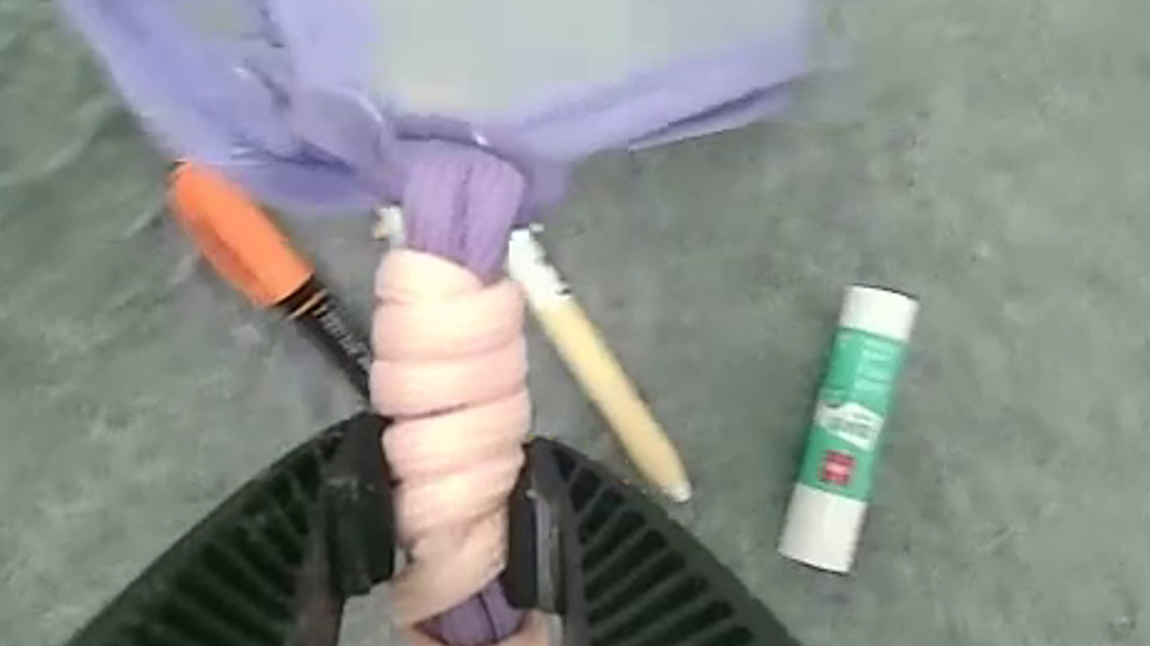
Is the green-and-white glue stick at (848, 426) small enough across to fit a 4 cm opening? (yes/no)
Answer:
Yes.
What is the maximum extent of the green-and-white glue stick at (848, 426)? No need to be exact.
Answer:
About 8 cm.
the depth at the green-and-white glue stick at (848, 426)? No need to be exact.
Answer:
I'd estimate 32 cm.
